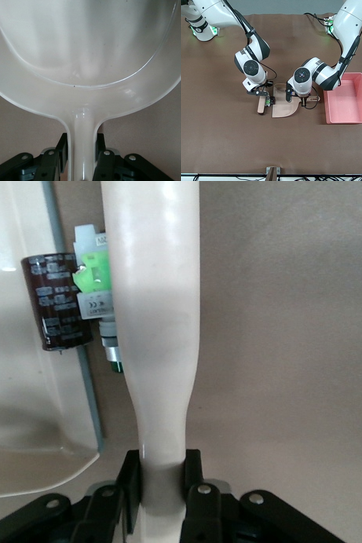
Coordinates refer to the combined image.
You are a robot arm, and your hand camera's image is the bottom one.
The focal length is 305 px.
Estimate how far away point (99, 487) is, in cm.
12.2
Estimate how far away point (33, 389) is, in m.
0.211
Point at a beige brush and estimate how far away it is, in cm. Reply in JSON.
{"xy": [154, 323], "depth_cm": 13.0}
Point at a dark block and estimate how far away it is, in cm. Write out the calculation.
Pixel: (56, 310)
Opposite edges: (46, 254), (67, 348)
Size in the image = √((67 - 46)² + (348 - 254)²) = 96 px
Physical size ≈ 5.3 cm
Distance from the camera = focal length × physical size / size in the image = 305 × 5.3 / 96 = 16.8 cm
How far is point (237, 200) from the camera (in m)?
0.169
